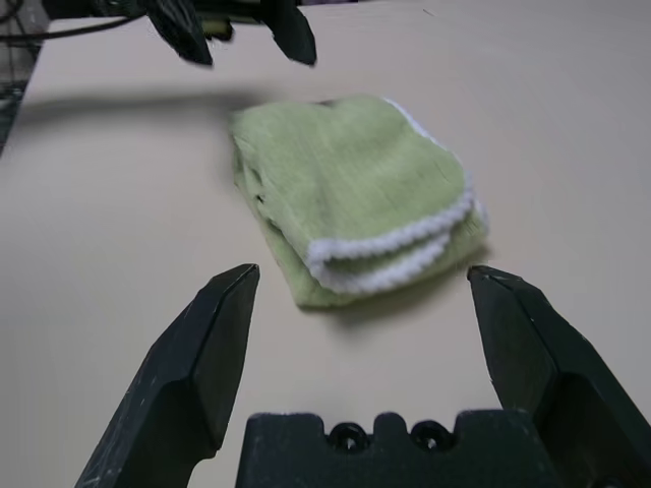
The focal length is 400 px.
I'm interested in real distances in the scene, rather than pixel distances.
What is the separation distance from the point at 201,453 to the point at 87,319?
0.143 m

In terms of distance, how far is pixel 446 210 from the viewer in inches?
8.83

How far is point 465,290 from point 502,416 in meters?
0.171

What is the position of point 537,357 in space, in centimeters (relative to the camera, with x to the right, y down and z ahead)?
(4.5, 2.3, 8.2)

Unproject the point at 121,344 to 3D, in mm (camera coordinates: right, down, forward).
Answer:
(-94, 47, 187)

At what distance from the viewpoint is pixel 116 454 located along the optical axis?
6.2cm

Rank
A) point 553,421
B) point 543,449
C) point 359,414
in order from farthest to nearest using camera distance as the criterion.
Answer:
point 359,414 → point 553,421 → point 543,449

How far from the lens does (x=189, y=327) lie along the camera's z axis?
8.7 cm

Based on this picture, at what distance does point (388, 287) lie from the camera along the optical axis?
20.7cm

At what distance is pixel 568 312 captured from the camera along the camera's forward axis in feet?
0.715

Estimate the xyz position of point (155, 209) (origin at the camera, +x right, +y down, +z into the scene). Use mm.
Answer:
(-107, -23, 258)

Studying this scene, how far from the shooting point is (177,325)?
8.7 centimetres

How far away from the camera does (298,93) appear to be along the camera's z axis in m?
0.396

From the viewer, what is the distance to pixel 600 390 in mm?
70

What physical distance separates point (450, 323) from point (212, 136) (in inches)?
9.31

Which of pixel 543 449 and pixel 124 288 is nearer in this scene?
pixel 543 449

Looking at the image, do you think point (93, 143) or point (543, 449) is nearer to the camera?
point (543, 449)

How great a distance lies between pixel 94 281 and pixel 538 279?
0.826ft

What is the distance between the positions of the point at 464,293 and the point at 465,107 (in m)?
0.249

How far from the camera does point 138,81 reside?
397mm

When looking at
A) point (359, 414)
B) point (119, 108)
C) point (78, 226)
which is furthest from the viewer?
point (119, 108)

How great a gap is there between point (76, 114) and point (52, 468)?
29.9cm
